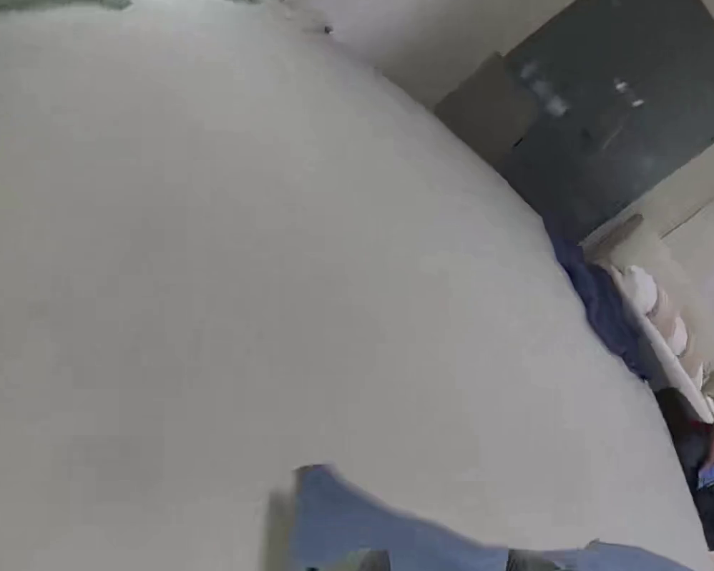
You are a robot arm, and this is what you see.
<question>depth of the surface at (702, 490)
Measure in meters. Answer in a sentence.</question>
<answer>In this image, the depth of the surface at (702, 490) is roughly 1.071 meters.</answer>
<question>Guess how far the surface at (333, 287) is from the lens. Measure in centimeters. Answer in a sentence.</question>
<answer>The depth of the surface at (333, 287) is 30.7 centimeters.</answer>
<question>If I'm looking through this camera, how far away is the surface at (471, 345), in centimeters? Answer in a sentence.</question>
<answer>From where the picture was taken, the surface at (471, 345) is about 37.7 centimeters away.</answer>
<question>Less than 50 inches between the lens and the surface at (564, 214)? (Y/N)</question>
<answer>N</answer>
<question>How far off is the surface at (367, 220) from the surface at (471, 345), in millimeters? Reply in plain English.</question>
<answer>Straight-line distance, the surface at (471, 345) to the surface at (367, 220): 164 millimeters.</answer>
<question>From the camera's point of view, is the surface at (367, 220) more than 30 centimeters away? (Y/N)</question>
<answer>Y</answer>
